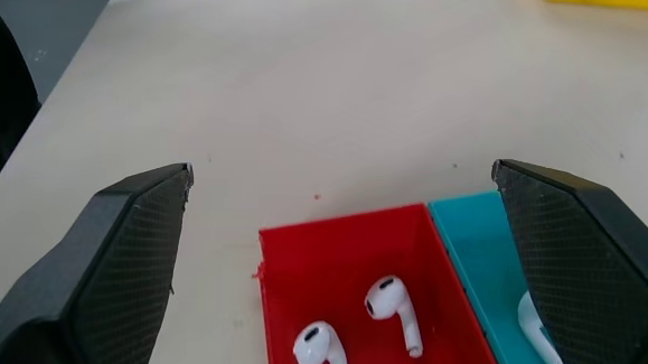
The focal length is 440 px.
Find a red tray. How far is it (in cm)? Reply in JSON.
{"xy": [319, 270], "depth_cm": 20.8}
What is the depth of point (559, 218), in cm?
7.8
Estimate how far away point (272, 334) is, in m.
0.189
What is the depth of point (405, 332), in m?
0.184
